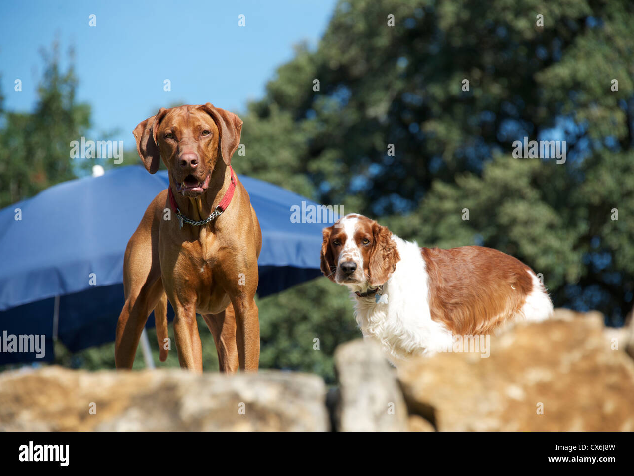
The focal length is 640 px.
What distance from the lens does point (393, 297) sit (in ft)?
16.3

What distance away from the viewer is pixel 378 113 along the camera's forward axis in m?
21.6

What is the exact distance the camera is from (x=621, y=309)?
1875cm

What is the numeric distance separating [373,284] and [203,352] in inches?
653

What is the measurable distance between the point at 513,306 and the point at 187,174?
269 centimetres

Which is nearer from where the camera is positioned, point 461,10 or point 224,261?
point 224,261

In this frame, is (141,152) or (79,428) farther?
(141,152)

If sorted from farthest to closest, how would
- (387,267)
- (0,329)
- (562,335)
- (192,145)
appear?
(0,329)
(387,267)
(192,145)
(562,335)

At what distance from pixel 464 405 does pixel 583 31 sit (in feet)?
60.6

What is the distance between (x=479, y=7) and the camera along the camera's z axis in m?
18.9

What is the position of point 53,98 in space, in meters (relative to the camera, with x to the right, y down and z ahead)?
(-10.31, -5.47, 24.89)

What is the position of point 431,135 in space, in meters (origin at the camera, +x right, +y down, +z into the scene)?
(3.68, -3.30, 20.50)

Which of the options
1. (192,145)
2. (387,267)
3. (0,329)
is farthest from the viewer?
(0,329)

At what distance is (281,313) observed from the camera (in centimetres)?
2120

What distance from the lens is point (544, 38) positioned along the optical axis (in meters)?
18.6

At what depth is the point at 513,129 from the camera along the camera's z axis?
822 inches

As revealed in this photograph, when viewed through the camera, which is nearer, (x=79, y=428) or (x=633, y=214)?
(x=79, y=428)

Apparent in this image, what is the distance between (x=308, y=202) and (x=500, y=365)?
215 inches

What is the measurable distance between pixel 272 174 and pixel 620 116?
11.2 meters

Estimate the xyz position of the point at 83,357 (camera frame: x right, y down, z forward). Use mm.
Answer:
(-8644, 4437, 23531)

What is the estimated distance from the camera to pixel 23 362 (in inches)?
410

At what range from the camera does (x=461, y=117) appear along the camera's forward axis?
19516 mm

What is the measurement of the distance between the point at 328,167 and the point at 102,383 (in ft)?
68.0
